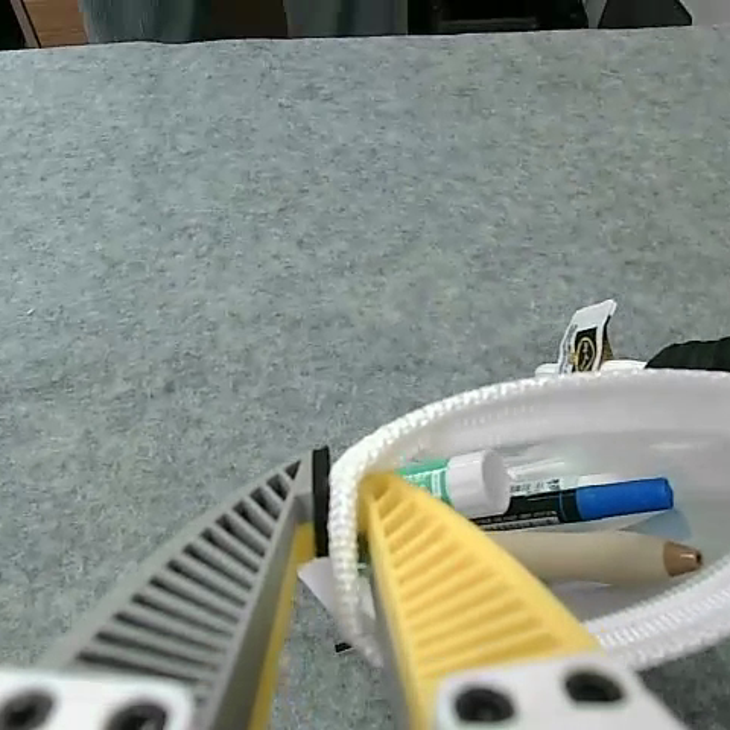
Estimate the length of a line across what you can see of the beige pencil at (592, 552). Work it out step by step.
Real size: about 1.0 cm
Opposite edges: (592, 531), (592, 581)
Size in pixels = 581 - 531 = 50 px
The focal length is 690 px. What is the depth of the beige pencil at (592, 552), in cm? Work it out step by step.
Distance = focal length * real size / size in pixels = 690 * 1.0 / 50 = 13.8 cm
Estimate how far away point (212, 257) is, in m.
0.400
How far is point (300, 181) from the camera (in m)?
0.437
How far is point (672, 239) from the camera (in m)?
0.418
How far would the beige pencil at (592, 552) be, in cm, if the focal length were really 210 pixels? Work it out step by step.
Distance = focal length * real size / size in pixels = 210 * 1.0 / 50 = 4.2 cm
